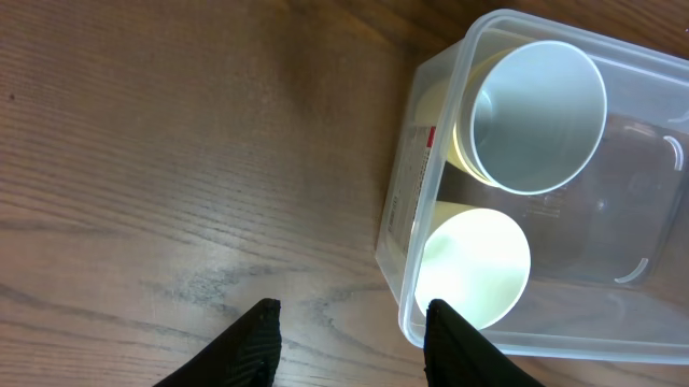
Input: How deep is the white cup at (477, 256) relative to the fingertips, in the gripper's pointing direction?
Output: 10.2 centimetres
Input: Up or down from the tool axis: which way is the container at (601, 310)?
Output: Down
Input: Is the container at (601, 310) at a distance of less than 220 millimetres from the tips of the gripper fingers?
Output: No
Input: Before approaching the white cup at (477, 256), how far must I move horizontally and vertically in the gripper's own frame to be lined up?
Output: Right 7.9 centimetres / down 5.2 centimetres
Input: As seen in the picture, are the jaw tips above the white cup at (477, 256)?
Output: No
